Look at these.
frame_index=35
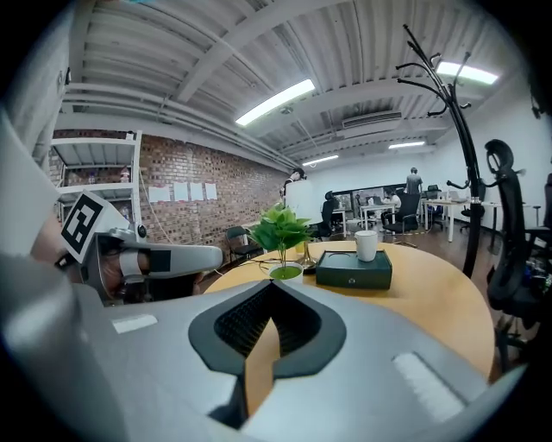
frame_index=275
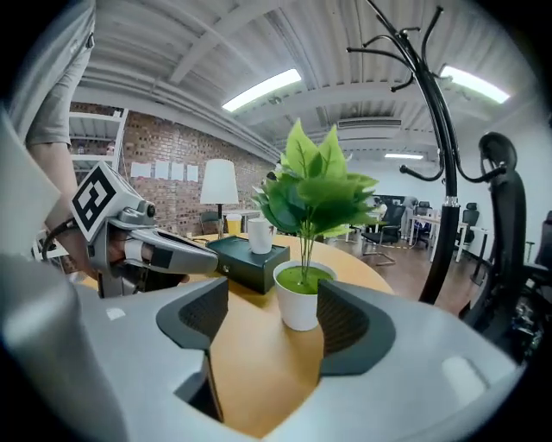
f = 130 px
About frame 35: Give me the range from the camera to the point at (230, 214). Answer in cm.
270 cm

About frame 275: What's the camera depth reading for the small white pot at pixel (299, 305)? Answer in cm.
17 cm

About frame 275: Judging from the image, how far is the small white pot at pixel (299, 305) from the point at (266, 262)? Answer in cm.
13 cm

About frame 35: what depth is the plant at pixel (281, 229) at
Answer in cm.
34 cm

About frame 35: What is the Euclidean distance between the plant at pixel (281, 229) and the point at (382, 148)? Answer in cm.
573 cm

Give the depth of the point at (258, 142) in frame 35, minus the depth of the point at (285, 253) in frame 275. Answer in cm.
240 cm

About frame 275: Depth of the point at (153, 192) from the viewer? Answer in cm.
164 cm

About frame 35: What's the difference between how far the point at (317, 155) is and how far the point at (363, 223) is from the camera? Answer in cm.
78 cm

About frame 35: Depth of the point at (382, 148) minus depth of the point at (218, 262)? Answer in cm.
351 cm

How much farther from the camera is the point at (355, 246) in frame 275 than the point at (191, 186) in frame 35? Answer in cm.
76 cm

